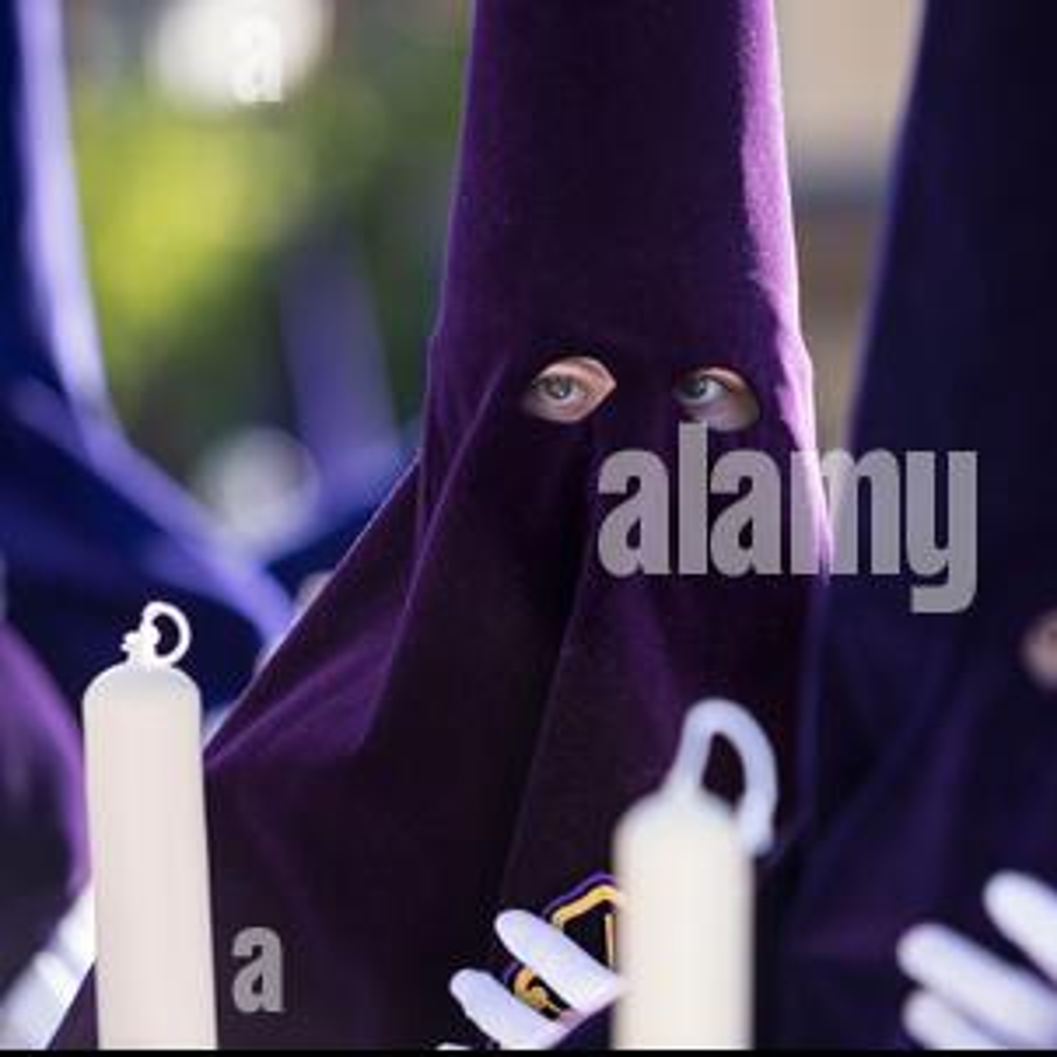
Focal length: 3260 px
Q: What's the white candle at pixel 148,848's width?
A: About 0.05 meters.
